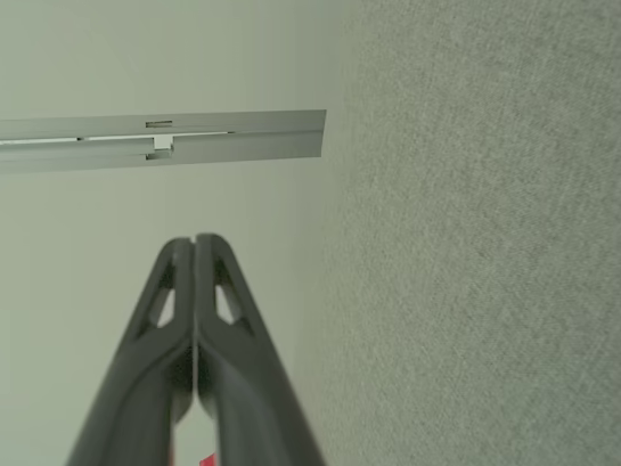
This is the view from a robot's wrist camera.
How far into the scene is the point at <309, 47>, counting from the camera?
Approximately 72.3 centimetres.
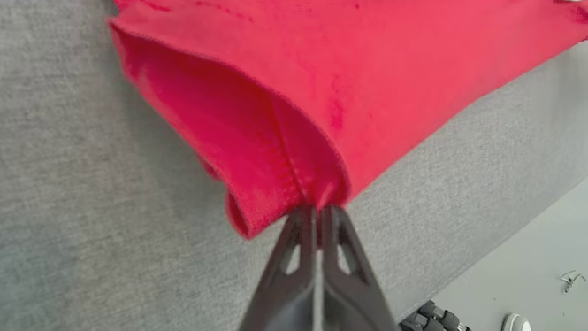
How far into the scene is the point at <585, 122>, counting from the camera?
Approximately 41.8 centimetres.
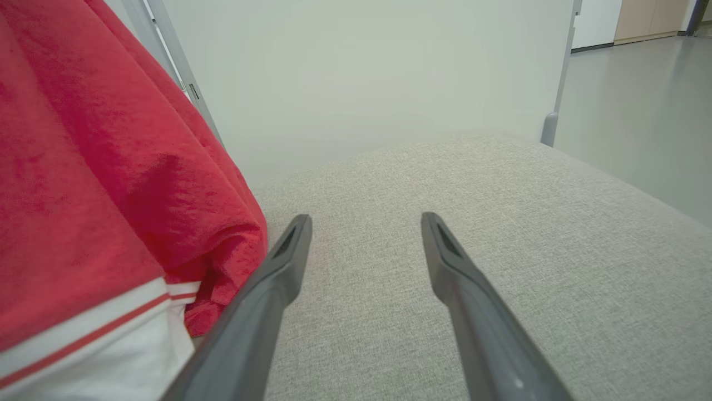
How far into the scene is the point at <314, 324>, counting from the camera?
Approximately 21.0 centimetres.
